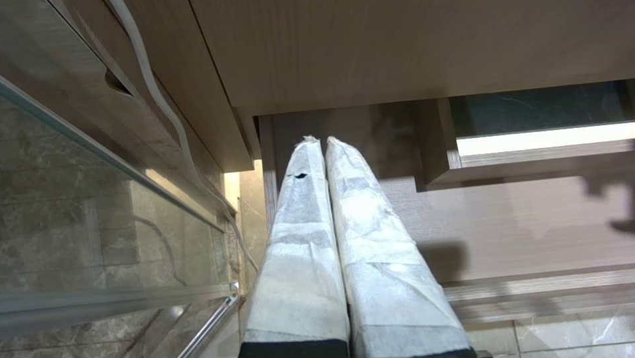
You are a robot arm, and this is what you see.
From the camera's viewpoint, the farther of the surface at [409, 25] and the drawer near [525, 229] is the drawer near [525, 229].
